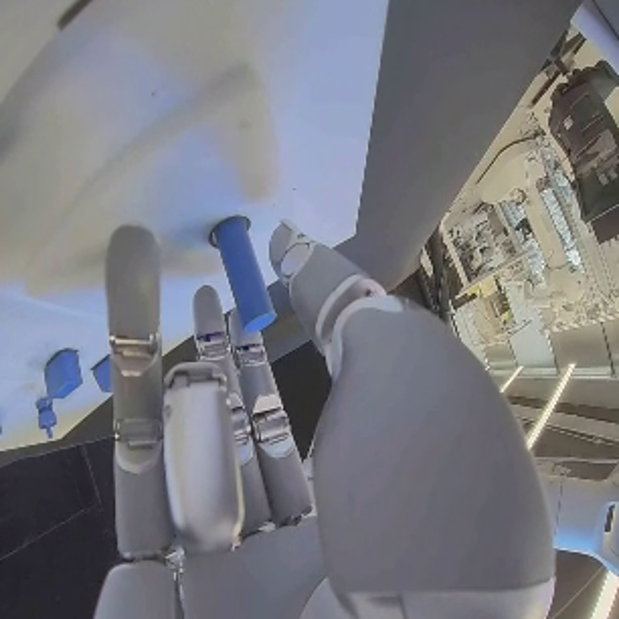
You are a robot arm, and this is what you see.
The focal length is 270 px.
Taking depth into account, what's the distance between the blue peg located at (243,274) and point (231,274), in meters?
About 0.006 m apart.
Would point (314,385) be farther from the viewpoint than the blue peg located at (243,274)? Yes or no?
Yes
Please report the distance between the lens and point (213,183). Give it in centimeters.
Point (213,183) sits about 10.5 cm away.
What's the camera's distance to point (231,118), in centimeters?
Looks like 8.6 cm.
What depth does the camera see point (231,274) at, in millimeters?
Point (231,274) sits about 121 mm away.
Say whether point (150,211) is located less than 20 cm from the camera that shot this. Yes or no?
Yes
